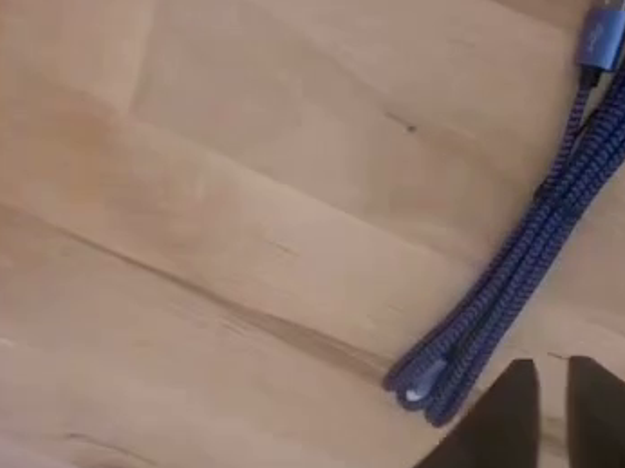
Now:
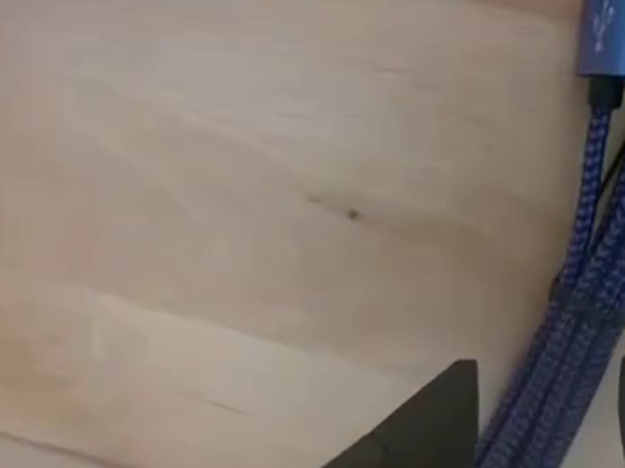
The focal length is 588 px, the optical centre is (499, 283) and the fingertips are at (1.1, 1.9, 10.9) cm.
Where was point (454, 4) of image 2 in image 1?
[502, 7]
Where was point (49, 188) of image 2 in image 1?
[198, 69]
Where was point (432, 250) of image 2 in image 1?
[458, 160]
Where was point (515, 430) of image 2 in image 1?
[501, 276]
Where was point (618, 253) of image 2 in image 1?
[582, 172]
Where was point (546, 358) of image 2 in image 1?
[529, 231]
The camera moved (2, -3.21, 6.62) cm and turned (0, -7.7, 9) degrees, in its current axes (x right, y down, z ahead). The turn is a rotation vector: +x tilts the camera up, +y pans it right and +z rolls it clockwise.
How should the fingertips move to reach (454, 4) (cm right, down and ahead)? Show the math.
Match in image 1: (502, 7)
Lens distortion: small
With the camera's turn undone = (502, 7) rotated by (0, 7.7, -9) degrees = (538, 2)
Disparity in x = 538 − 454 = 84 px
Pixels from centre = 538 − 499 = 39 px
Depth = (focal length × move right − pixels from centre × move ahead) ÷ disparity = (588 × 2 − 39 × 6.62) ÷ 84 = (1176 − 258.18) ÷ 84 = 917.82 ÷ 84 = 10.9 cm
Right of the camera = (x − centre x) × depth ÷ focal length = (454 − 499) × 10.9 ÷ 588 = -0.8 cm
Down from the camera = (y − centre y) × depth ÷ focal length = (4 − 283) × 10.9 ÷ 588 = -5.2 cm
From the fingertips = (right, down, depth) − fingertips = (-0.8, -5.2, 10.9) − (1.1, 1.9, 10.9) = (-1.9, -7.1, 0.0) cm
Is that point where the fingertips would close? no
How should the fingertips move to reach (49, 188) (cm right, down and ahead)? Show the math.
Match in image 1: (198, 69)
Lens distortion: small
With the camera's turn undone = (198, 69) rotated by (0, 7.7, -9) degrees = (264, 123)
Disparity in x = 264 − 49 = 215 px
Pixels from centre = 264 − 499 = -235 px
Depth = (focal length × move right − pixels from centre × move ahead) ÷ disparity = (588 × 2 − (-235) × 6.62) ÷ 215 = (1176 − (-1555.7)) ÷ 215 = 2731.7 ÷ 215 = 12.7 cm
Right of the camera = (x − centre x) × depth ÷ focal length = (49 − 499) × 12.7 ÷ 588 = -9.7 cm
Down from the camera = (y − centre y) × depth ÷ focal length = (188 − 283) × 12.7 ÷ 588 = -2.1 cm
From the fingertips = (right, down, depth) − fingertips = (-9.7, -2.1, 12.7) − (1.1, 1.9, 10.9) = (-10.8, -4.0, 1.8) cm
Is that point where the fingertips would close? no
